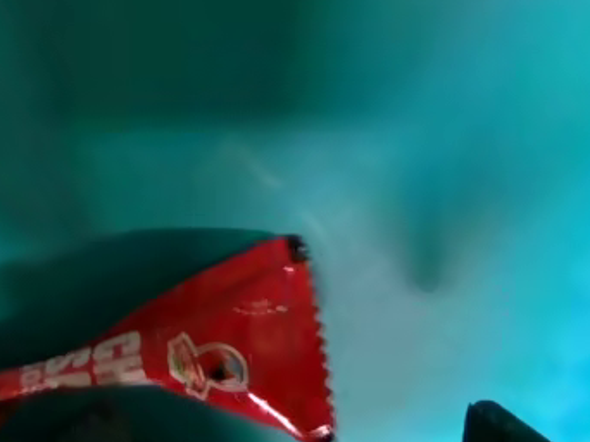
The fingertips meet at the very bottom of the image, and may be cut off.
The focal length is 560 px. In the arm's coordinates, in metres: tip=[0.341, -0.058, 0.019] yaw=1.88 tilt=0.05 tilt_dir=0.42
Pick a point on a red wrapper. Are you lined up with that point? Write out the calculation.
Red wrapper: pixel (219, 342)
Going straight down, the gripper lands at: (291, 385)
Error right in the picture ≈ -0.013 m
Error up in the picture ≈ 0.009 m
Picture right, in the arm's axes = (cos(yaw), sin(yaw)) = (cos(1.88), sin(1.88)) = (-0.304, 0.953)
Picture up, in the arm's axes = (-sin(yaw), cos(yaw)) = (-0.953, -0.304)
Move = error right × picture right + error up × picture up = -0.013 × (-0.304, 0.953) + 0.009 × (-0.953, -0.304) = (-0.005, -0.015) m
Goal = tip + move = (0.341, -0.058) + (-0.005, -0.015) = (0.336, -0.073) m
Distance to move = √((-0.005)² + (-0.015)²) = 0.016 m
Lined up (within 0.02 m)? 0.016 < 0.02, so yes
